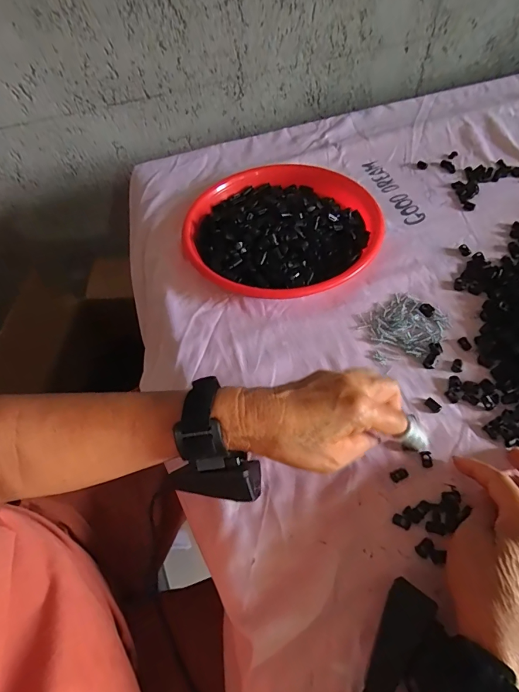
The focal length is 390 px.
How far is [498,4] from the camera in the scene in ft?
2.741

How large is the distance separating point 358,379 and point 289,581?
0.167 meters

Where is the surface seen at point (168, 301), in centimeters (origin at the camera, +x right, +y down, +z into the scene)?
(-11.3, -5.6, 48.5)

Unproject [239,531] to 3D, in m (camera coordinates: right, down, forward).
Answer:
(-0.017, 0.157, 0.330)

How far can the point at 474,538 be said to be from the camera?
27.7 centimetres

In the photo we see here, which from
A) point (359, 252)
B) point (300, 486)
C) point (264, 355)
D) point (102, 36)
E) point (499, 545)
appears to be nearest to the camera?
point (499, 545)

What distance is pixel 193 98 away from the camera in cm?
77.9

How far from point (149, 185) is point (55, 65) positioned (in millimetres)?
296

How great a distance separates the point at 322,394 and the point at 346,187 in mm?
367

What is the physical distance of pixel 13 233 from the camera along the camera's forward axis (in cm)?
88.4

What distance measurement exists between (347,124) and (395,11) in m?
0.331

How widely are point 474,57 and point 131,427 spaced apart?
1.131 m

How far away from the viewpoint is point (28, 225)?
876mm

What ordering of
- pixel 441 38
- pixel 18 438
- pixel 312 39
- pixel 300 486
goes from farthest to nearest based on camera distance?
1. pixel 441 38
2. pixel 312 39
3. pixel 300 486
4. pixel 18 438

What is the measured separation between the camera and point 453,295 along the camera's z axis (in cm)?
45.4

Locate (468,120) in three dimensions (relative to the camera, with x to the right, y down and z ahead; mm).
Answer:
(351, -378, 654)

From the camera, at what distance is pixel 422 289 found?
0.462 m

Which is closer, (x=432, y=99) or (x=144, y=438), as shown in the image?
(x=144, y=438)

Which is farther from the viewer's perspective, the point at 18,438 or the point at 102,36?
the point at 102,36

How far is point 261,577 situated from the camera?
309 millimetres

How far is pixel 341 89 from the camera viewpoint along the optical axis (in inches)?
34.30

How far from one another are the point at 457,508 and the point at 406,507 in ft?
0.136

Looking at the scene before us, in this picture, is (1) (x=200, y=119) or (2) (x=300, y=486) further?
(1) (x=200, y=119)
